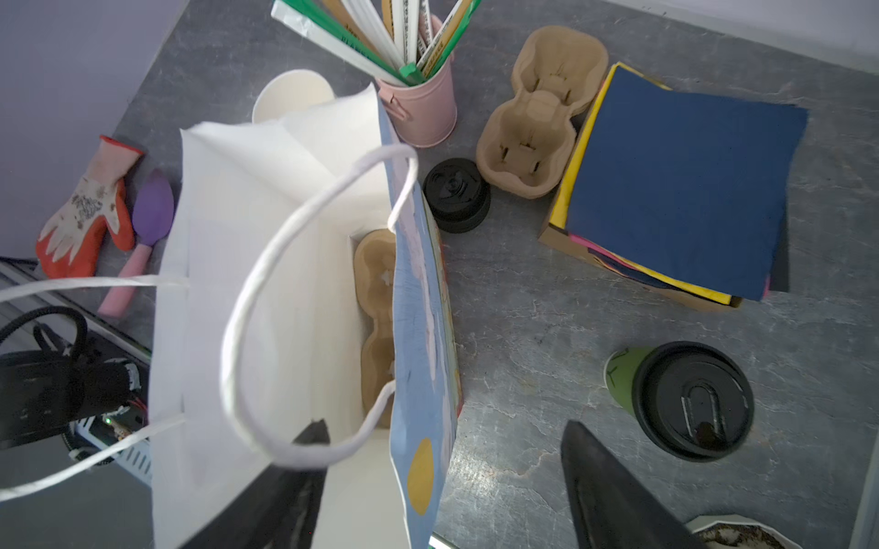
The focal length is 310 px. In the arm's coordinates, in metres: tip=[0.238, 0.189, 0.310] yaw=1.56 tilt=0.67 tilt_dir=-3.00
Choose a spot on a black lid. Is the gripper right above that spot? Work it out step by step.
Black lid: pixel (456, 189)
Where the gripper would land: (470, 357)
Error right in the image ≈ -0.011 m
Error up in the image ≈ 0.191 m
Image right, in the arm's axes = (cos(yaw), sin(yaw)) = (cos(1.56), sin(1.56)) = (0.011, 1.000)
Image up, in the arm's axes = (-sin(yaw), cos(yaw)) = (-1.000, 0.011)
Move = error right × image right + error up × image up = -0.011 × (0.011, 1.000) + 0.191 × (-1.000, 0.011) = (-0.191, -0.009) m
Goal = tip + move = (0.238, 0.189) + (-0.191, -0.009) = (0.047, 0.180) m
Distance to move = √((-0.191)² + (-0.009)²) = 0.191 m
Lined up (within 0.02 m)? 0.191 ≥ 0.02, so no
